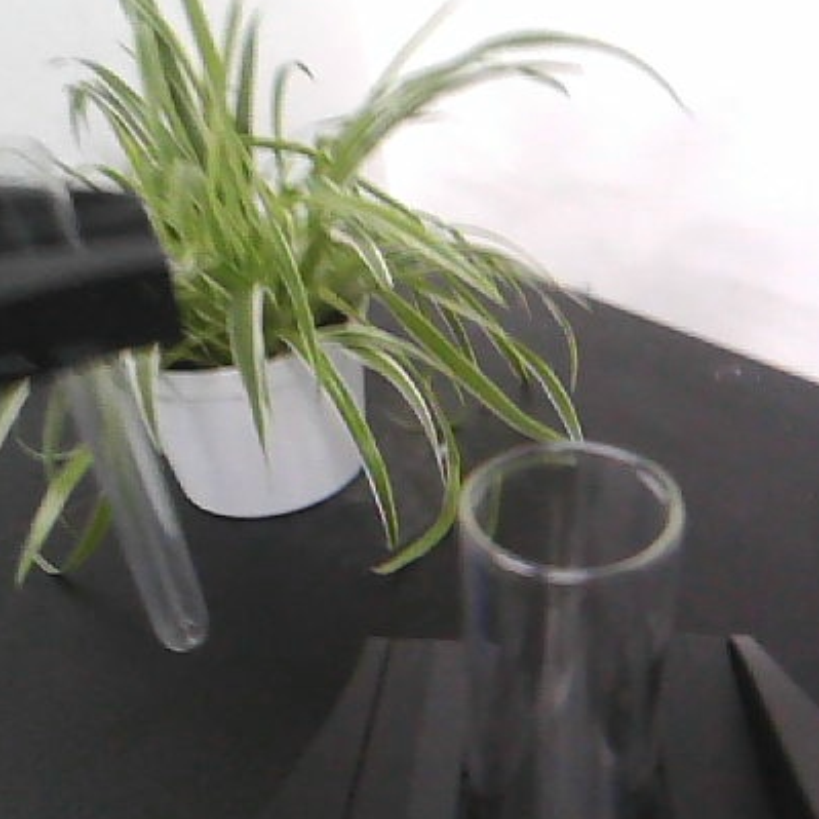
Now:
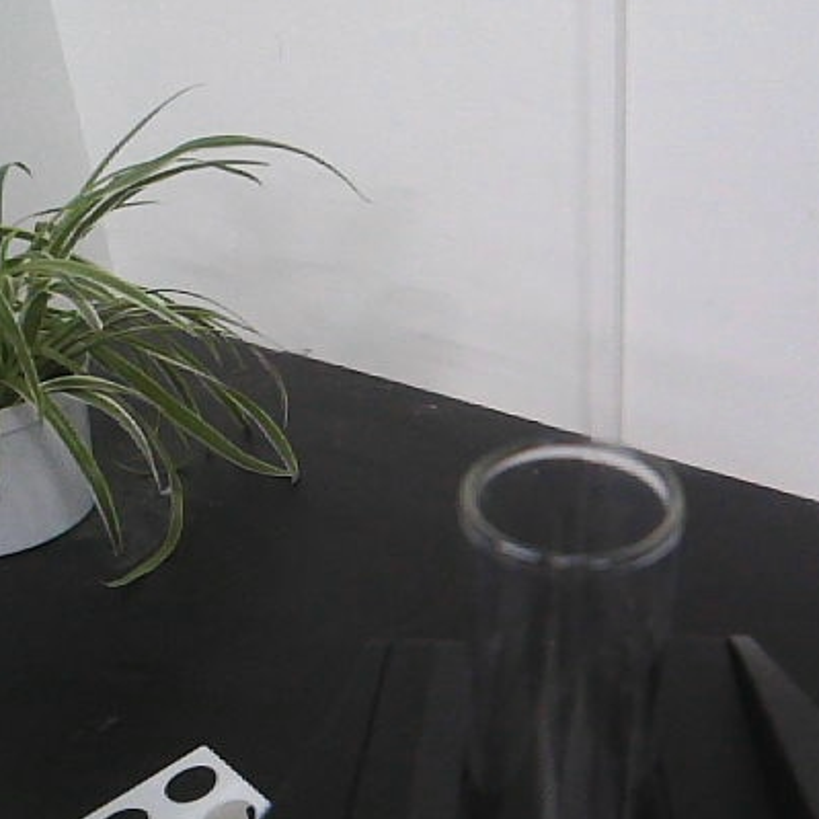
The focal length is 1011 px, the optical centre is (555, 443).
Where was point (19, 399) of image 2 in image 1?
[292, 353]
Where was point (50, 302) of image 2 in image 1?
[329, 236]
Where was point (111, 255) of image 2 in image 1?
[389, 168]
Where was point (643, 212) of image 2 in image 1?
out of view
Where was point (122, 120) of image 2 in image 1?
[409, 16]
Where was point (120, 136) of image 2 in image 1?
[412, 31]
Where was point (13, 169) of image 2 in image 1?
[293, 70]
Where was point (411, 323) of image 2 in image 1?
[721, 266]
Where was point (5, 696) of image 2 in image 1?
[263, 698]
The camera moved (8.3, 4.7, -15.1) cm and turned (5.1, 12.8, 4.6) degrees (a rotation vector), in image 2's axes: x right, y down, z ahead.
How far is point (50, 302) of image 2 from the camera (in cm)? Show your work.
Match in image 1: (329, 236)
Lens distortion: small
Corrected for the turn = (329, 236) rotated by (-5.1, -12.8, -4.6) degrees = (66, 345)
Disparity in y = 345 − 302 = 43 px
Pixels from centre = 345 − 443 = -98 px
Depth = (focal length × move down − pixels from centre × move ahead) / disparity = (1011 × 4.7 − (-98) × (-15.1)) / 43 = (4751.7 − 1479.8) / 43 = 3271.9 / 43 = 76.1 cm
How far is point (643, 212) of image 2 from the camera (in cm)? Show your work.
Match in image 1: out of view, so can't triangulate
Depth ≈ 83.8 cm
